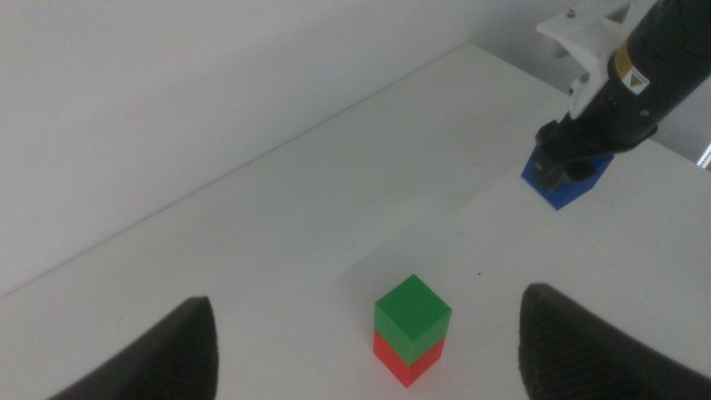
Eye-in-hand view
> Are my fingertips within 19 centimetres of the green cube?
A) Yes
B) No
B
